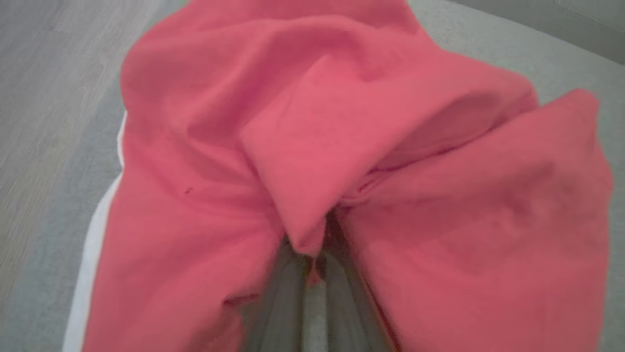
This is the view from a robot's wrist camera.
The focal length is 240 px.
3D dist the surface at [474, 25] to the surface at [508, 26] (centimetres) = 3.5
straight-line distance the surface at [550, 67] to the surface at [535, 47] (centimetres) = 2.2
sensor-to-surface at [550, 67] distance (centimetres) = 17.7
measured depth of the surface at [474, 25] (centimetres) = 18.5
